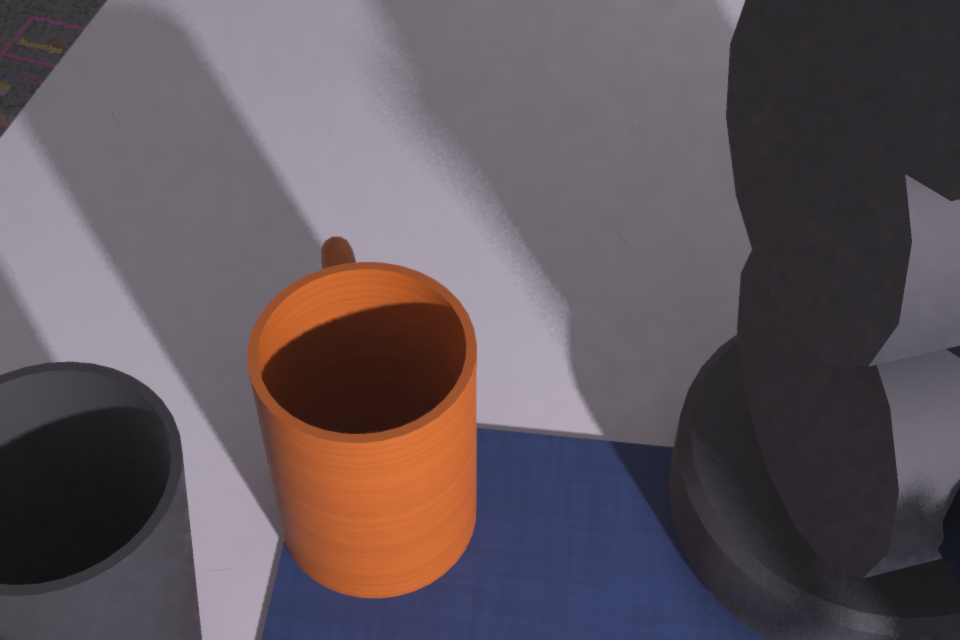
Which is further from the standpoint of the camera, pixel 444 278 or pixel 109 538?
pixel 444 278

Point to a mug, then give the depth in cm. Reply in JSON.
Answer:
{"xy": [365, 381], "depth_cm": 47.0}

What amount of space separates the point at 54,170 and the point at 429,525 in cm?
25.3

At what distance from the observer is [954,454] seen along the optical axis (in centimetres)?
34.1

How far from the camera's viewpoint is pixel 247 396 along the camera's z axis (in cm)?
50.9

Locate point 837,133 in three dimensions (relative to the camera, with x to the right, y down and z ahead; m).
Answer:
(0.080, -0.042, 0.314)

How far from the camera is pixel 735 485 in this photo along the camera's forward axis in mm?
443

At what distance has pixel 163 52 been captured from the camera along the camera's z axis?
0.63m

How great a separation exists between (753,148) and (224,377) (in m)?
0.23

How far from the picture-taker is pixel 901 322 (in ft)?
1.00

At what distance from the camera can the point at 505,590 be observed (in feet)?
1.50

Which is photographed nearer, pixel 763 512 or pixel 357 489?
pixel 357 489

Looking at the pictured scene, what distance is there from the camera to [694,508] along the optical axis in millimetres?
442

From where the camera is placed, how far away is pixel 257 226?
1.844ft

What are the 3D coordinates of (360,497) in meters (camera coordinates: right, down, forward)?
(-0.035, 0.052, 0.408)

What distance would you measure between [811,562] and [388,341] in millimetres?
149

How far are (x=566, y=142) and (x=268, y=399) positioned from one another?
24.1 cm
